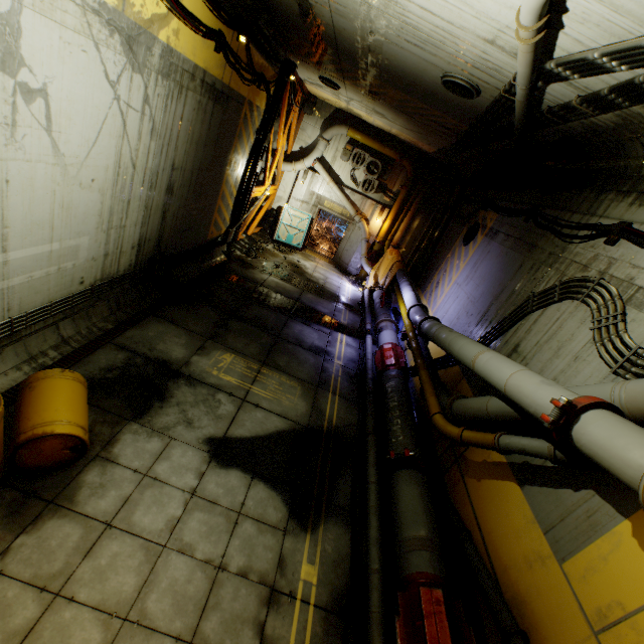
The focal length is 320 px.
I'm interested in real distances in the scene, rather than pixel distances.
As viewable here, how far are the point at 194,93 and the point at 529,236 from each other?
8174 mm

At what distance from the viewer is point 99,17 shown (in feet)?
13.8

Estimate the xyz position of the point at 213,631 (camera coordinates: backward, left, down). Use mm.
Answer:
(-3643, 1224, 3500)

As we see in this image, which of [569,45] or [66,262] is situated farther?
[66,262]

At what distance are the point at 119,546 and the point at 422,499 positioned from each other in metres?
4.48

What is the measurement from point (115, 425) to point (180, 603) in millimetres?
2750

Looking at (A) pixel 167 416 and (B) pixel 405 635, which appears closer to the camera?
(B) pixel 405 635

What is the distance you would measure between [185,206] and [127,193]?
2.50 m

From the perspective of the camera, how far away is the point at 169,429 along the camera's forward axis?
5535 mm

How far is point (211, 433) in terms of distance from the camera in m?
5.82

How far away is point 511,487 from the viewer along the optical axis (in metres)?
5.07

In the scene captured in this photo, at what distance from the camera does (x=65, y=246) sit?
5.34 metres

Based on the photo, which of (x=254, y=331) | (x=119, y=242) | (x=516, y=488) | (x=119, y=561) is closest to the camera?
(x=119, y=561)

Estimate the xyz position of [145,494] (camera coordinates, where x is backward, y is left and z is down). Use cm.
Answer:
(-453, 248, 243)

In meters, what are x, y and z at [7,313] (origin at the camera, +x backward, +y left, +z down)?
(-4.84, 4.72, -0.13)

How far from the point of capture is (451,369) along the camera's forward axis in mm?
8383

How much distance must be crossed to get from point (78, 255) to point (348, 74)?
8.81m

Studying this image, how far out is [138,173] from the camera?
626cm

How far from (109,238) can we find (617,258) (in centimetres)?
889

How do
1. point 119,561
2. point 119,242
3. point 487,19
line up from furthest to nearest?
1. point 119,242
2. point 487,19
3. point 119,561

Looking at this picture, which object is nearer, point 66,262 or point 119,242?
point 66,262

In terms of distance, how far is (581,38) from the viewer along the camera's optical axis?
12.1 feet

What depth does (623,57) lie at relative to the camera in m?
3.41
